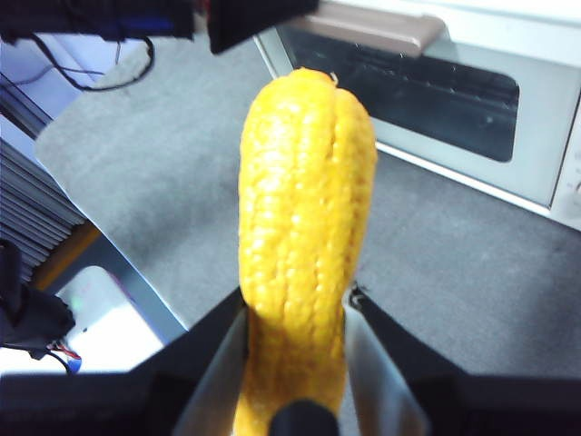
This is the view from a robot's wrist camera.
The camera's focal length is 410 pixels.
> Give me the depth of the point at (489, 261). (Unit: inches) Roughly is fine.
14
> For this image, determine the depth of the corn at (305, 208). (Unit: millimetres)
106
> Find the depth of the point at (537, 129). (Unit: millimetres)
267
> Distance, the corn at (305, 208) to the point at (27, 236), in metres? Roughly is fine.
1.79
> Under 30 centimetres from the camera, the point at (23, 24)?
yes
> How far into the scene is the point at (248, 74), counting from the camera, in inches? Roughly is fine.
24
